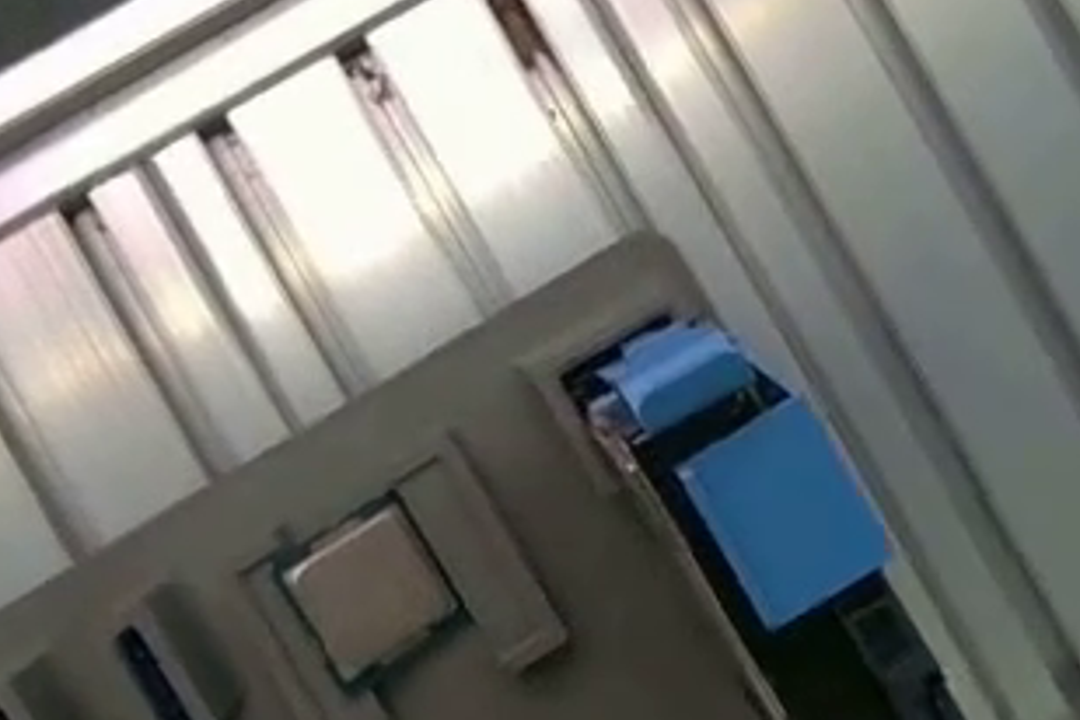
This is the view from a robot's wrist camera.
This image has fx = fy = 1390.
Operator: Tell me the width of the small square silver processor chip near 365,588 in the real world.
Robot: 3.2 cm.
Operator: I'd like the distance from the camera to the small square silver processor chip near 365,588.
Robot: 32.8 cm.
